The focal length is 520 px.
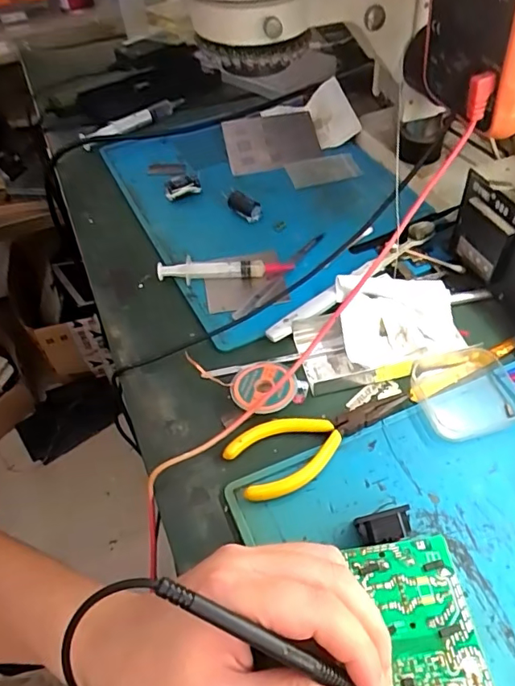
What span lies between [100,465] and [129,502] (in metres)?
0.113

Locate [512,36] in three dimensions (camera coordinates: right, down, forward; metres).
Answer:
(0.131, -0.156, 0.274)

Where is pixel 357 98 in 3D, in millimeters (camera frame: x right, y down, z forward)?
(123, -296, 655)

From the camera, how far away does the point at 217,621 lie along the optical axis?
0.649 feet

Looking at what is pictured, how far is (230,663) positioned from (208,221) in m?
0.391

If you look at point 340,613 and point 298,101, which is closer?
point 340,613

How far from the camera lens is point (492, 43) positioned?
29.3 cm

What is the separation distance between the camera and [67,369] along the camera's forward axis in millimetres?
1311

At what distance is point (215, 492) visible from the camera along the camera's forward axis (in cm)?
32.3

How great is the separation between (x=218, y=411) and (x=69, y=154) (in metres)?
0.392

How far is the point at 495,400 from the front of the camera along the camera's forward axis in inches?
13.58

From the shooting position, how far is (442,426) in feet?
1.102

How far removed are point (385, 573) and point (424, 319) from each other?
204 mm

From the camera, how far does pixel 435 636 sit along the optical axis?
0.769 feet

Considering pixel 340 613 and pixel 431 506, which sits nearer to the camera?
pixel 340 613

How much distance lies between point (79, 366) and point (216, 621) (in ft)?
3.935

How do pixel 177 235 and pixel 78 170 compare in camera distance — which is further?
pixel 78 170

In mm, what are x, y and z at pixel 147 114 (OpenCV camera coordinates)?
(-128, -266, 644)

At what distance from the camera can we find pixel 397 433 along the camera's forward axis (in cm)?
33.7

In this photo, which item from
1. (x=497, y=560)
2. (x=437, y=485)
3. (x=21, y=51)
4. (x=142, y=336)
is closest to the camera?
(x=497, y=560)

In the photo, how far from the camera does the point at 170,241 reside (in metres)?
0.495

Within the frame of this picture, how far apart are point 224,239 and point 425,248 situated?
0.182m

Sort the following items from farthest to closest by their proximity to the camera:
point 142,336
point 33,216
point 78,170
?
point 33,216
point 78,170
point 142,336
